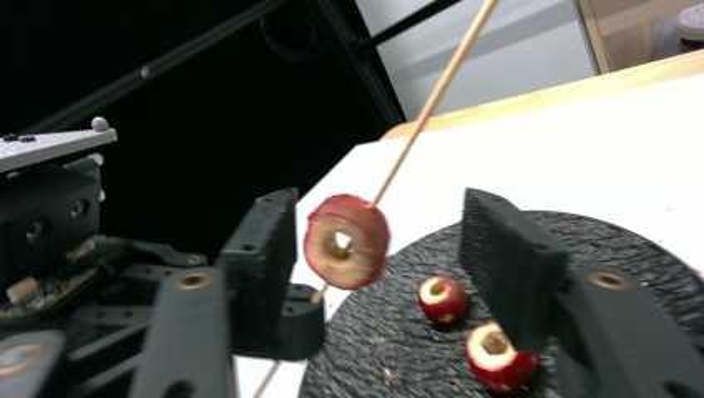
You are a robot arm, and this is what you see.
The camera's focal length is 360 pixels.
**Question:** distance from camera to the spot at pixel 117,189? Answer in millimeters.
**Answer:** In this image, the depth of the spot at pixel 117,189 is roughly 1142 mm.

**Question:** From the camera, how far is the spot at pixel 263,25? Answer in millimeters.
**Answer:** The range from the camera to the spot at pixel 263,25 is 1391 mm.

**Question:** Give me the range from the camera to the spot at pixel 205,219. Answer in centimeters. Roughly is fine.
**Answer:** The z-distance from the camera to the spot at pixel 205,219 is 130 cm.

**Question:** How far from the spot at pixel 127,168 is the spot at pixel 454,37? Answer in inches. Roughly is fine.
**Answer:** Going straight from the spot at pixel 454,37 to the spot at pixel 127,168 covers 51 in.

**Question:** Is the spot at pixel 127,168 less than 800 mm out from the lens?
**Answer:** no

